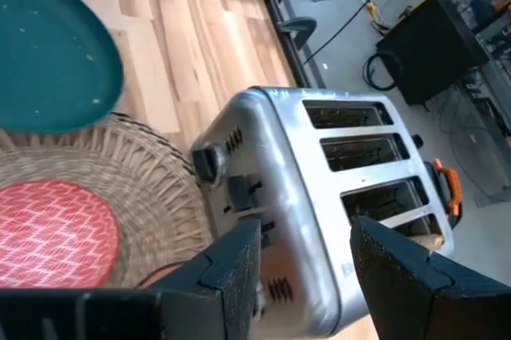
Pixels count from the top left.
Compute the distance along the gripper's forward axis from the finger tips to the red-patterned bowl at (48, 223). Roughly is fine. Answer: 6 inches.
Is the red-patterned bowl on the gripper's right or left side? Answer: Left.
